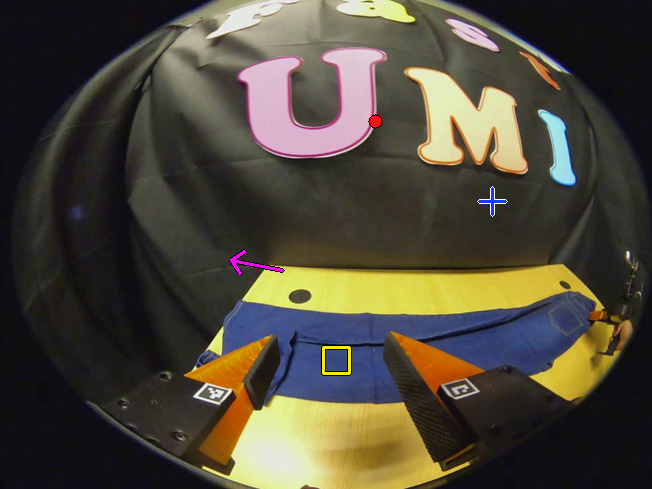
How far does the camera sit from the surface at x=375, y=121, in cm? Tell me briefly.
It's roughly 35.4 centimetres from the lens.
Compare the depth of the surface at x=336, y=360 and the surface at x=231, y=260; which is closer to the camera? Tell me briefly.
The surface at x=336, y=360 is closer.
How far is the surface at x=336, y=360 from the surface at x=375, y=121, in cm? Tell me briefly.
Around 49.9 centimetres.
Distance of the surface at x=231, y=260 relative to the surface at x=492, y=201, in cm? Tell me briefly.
Close to 75.1 centimetres.
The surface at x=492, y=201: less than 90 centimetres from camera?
Yes.
